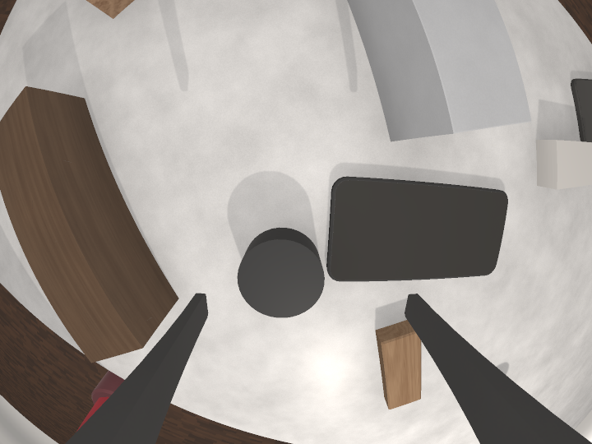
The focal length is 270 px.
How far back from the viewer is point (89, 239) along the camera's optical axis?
0.431ft

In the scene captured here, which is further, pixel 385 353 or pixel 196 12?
pixel 385 353

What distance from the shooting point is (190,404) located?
0.758 feet

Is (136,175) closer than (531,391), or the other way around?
(136,175)

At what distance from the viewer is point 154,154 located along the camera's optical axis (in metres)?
0.175

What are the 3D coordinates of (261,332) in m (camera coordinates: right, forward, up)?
(-0.028, 0.208, -0.090)

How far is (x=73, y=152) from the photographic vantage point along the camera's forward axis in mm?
138

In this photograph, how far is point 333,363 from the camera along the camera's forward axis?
0.217 metres

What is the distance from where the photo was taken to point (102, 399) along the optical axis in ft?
0.676

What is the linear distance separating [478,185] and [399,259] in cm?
9.0

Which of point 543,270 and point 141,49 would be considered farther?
point 543,270

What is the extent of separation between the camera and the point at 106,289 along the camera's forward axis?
5.11 inches

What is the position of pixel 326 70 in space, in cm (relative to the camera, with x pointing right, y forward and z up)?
(2.1, 16.4, 10.2)

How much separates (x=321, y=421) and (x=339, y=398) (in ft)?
0.142

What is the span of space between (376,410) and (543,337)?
242 millimetres

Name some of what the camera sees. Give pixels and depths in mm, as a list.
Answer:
- phone [413, 230]: 182 mm
- cap [281, 273]: 166 mm
- block [400, 363]: 196 mm

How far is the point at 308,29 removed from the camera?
0.157m

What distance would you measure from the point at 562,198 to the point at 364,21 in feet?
0.853
